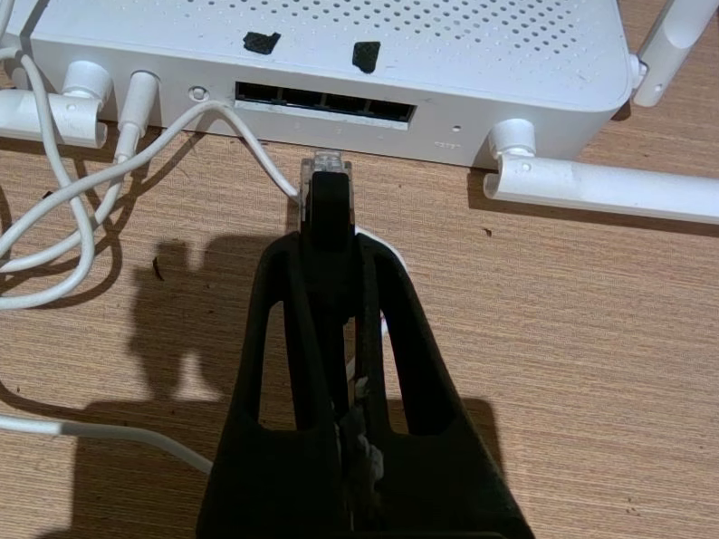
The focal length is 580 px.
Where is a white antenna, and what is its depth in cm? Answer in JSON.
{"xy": [667, 33], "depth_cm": 17.4}
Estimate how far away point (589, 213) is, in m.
0.20
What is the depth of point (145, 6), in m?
0.17
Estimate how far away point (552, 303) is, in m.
0.19
